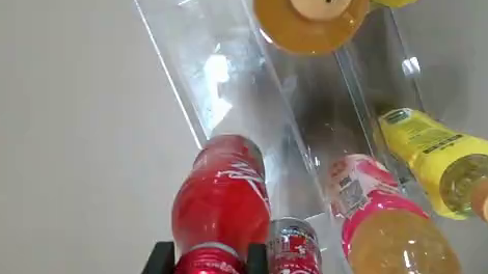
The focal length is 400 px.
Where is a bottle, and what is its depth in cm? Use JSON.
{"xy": [458, 168], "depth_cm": 30.3}
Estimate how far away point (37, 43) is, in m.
0.49
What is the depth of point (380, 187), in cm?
32.7
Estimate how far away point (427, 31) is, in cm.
45.1
